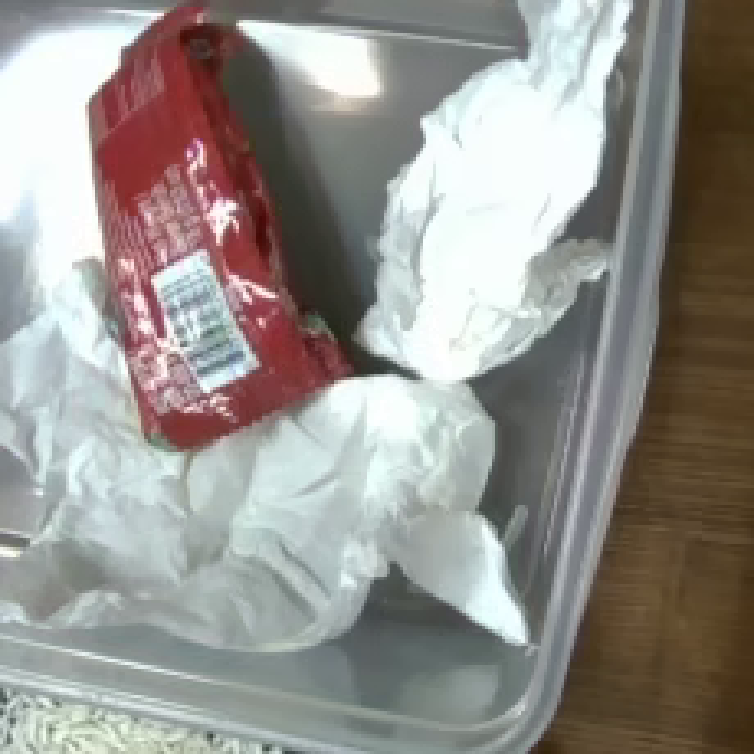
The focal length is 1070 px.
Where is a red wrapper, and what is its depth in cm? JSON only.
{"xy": [224, 349], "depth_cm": 26.3}
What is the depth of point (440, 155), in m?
0.27
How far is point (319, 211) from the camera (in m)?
0.30
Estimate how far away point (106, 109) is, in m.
0.28
